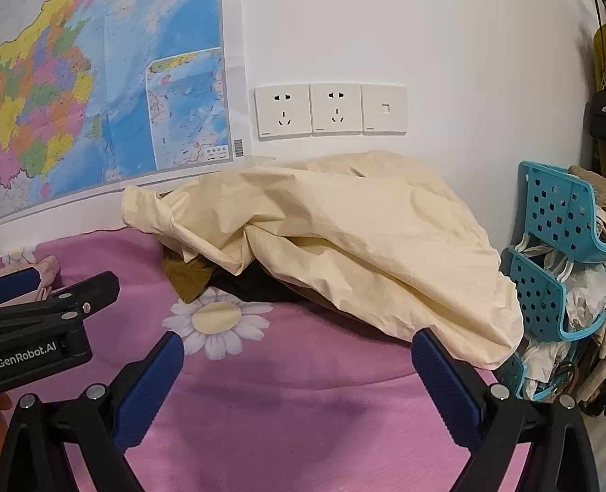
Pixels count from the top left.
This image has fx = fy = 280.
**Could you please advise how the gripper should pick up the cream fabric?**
Pinch a fold gently and lift slowly.

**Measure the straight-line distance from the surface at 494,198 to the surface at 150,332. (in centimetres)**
Just about 69.9 centimeters.

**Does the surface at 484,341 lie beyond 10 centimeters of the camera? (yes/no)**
yes

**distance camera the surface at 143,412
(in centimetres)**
Looks like 6.6 centimeters.

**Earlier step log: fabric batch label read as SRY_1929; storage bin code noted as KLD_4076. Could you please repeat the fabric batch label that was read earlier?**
SRY_1929

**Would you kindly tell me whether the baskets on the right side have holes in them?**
Yes, they do.

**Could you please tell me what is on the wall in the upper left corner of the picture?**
A colourful map.

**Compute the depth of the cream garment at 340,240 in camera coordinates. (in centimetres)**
Approximately 26.2 centimeters.

